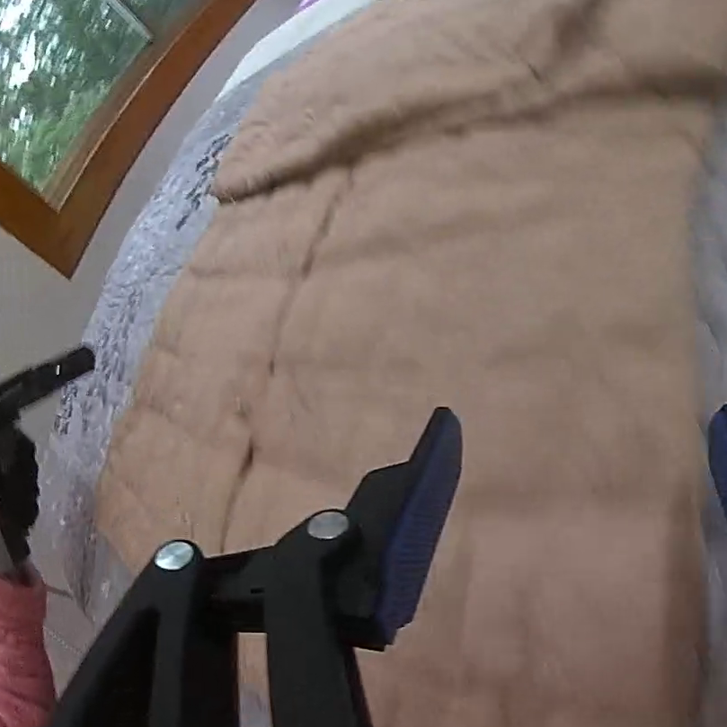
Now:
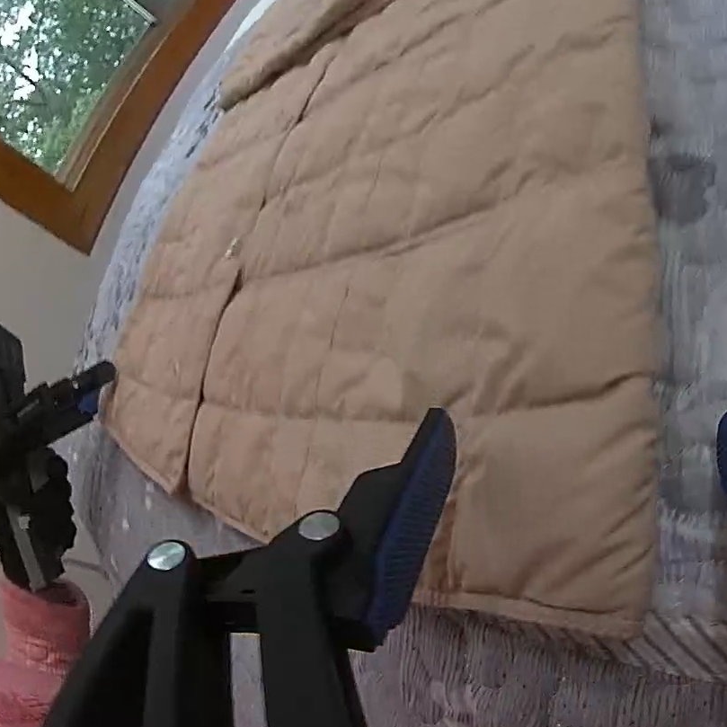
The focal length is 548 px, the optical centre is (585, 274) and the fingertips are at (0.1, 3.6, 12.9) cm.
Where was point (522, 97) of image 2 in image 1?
[566, 353]
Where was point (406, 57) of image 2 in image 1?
[428, 249]
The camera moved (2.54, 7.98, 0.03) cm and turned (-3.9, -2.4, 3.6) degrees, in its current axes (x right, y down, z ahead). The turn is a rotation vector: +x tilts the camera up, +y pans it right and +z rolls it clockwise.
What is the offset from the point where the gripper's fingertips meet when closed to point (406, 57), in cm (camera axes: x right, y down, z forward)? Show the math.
Match in image 1: (428, 249)
Lens distortion: too large to triangulate
Depth by eye ~ 23.6 cm
Right of the camera ~ -8.5 cm
Down from the camera ~ -10.3 cm
From the fingertips = (right, down, depth) - fingertips = (-8.5, -10.3, 23.6) - (0.1, 3.6, 12.9) = (-8.6, -13.9, 10.7) cm
If I closed now, would that point be between the fingertips? no
